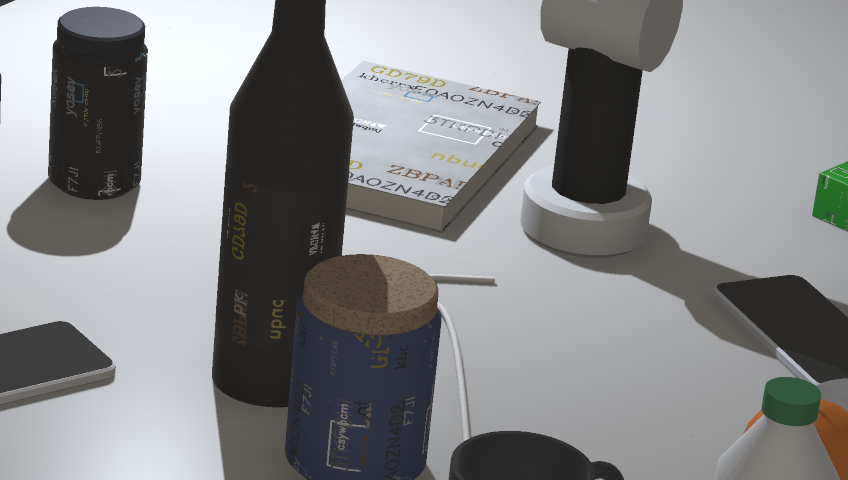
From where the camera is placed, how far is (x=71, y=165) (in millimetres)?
1986

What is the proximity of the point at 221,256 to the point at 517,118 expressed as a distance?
46.5 centimetres

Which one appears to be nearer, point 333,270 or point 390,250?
point 333,270

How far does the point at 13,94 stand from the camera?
7.070ft

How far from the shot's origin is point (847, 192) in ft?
6.759

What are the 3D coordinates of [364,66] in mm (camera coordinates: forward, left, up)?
(2214, 47, 137)

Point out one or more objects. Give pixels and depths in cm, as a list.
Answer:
- jar (363, 370): 162.8 cm

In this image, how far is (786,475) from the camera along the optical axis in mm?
1474

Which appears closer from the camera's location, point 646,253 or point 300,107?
point 300,107

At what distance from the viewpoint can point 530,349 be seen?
73.14 inches

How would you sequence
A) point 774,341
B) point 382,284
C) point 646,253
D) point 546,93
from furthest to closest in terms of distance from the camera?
point 546,93 → point 646,253 → point 774,341 → point 382,284

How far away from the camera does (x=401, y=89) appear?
217.9cm

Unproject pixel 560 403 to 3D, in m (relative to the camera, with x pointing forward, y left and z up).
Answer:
(1.795, -0.088, -0.105)

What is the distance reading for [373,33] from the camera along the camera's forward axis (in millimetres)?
2337

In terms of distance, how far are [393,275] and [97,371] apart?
0.724 feet

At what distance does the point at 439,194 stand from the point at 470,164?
6.1 centimetres

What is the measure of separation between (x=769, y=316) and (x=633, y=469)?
0.766 feet

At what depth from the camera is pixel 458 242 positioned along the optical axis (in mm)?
1993
